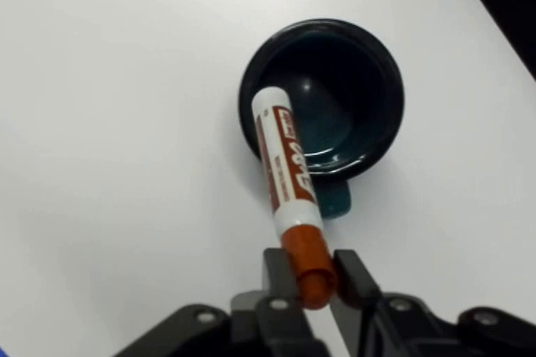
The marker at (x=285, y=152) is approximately 1.7 cm in width.
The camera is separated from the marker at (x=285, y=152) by 21.3 cm.
